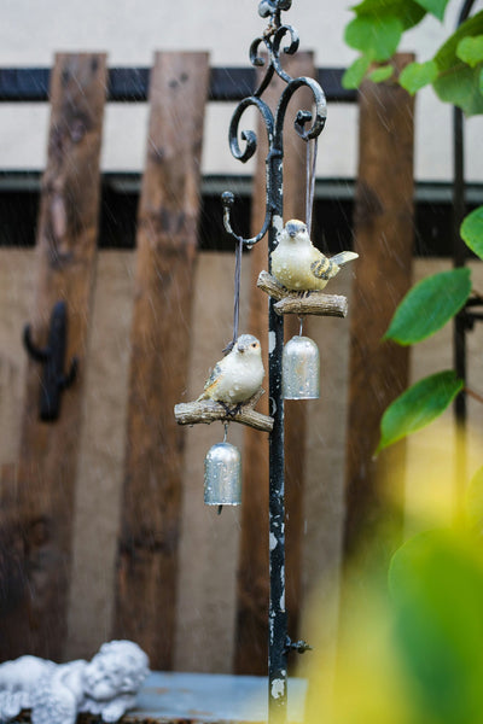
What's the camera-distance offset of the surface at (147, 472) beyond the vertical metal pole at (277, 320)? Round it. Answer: 2 feet.
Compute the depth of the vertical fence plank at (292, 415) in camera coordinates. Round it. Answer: 5 feet.
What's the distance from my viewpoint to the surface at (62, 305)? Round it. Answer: 6 feet.
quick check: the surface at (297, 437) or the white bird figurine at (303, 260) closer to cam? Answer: The white bird figurine at (303, 260).
